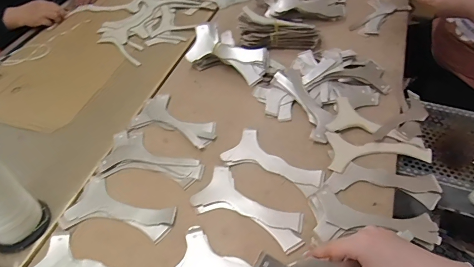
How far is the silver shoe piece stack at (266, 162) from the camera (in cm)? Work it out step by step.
Opposite edges: (238, 144), (316, 191)
Actual span ≈ 16.7 cm
Span in pixels = √((316 - 238)² + (191 - 144)²) = 91 px
Focal length ≈ 340 px
Depth = focal length · actual span / span in pixels = 340 · 16.7 / 91 = 62.4 cm
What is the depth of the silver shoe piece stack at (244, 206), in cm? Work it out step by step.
Opposite edges: (206, 186), (302, 245)
Actual span ≈ 18.8 cm
Span in pixels = √((302 - 206)² + (245 - 186)²) = 113 px
Depth = focal length · actual span / span in pixels = 340 · 18.8 / 113 = 56.6 cm
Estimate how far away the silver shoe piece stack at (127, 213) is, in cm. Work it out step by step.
Opposite edges: (66, 210), (172, 225)
Actual span ≈ 18.4 cm
Span in pixels = √((172 - 66)² + (225 - 210)²) = 107 px
Depth = focal length · actual span / span in pixels = 340 · 18.4 / 107 = 58.5 cm
